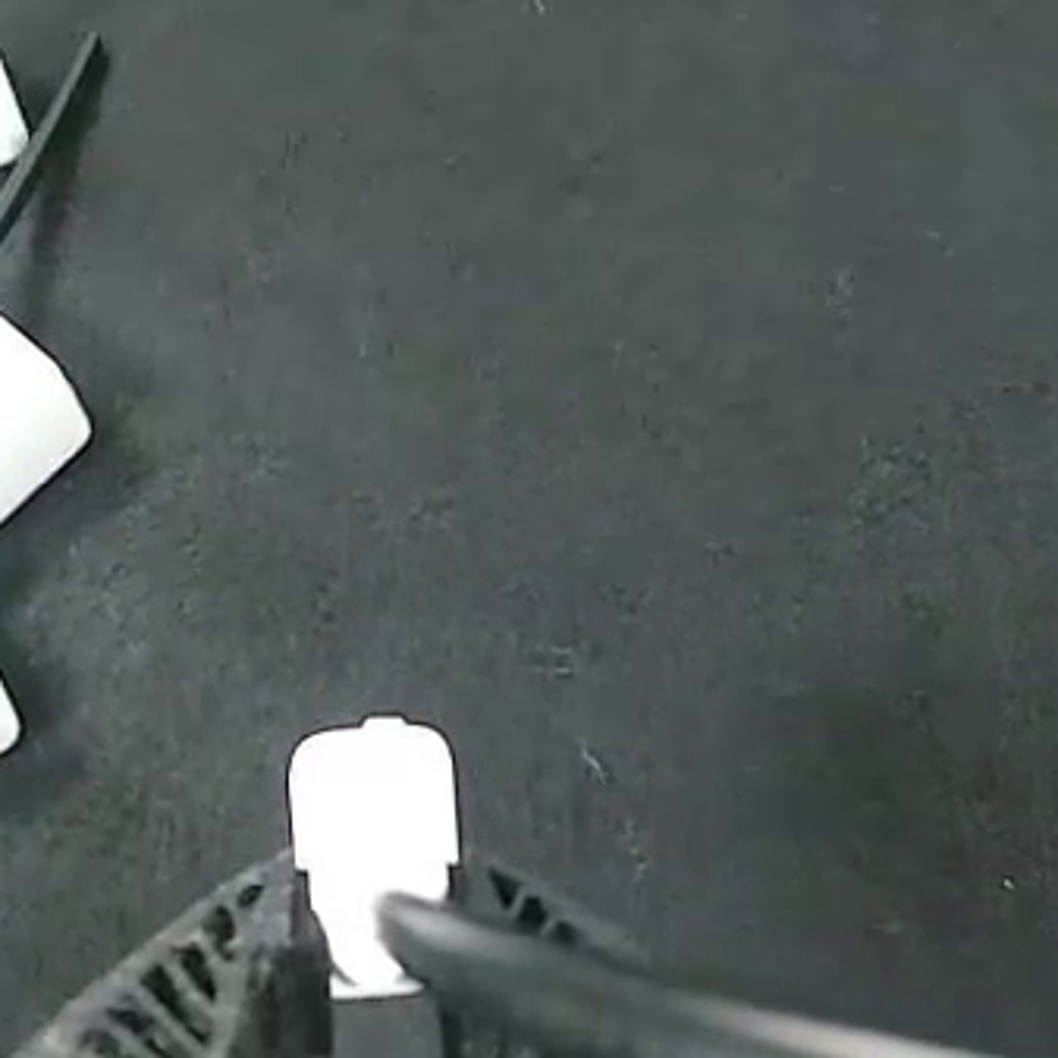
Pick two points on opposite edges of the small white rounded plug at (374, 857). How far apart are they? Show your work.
Real size ≈ 1.5 cm
Edge pixels: (298, 863), (460, 851)
Size in pixels = sqrt((460 - 298)^2 + (863 - 851)^2) = 162 px
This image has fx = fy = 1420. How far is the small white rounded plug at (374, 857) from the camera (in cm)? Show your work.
Depth = focal length * real size / size in pixels = 1420 * 1.5 / 162 = 13.1 cm
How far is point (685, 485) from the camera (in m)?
0.227
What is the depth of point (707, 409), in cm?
23.0
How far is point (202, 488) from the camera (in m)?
0.235
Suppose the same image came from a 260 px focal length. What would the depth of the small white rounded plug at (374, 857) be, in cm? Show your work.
Depth = focal length * real size / size in pixels = 260 * 1.5 / 162 = 2.4 cm
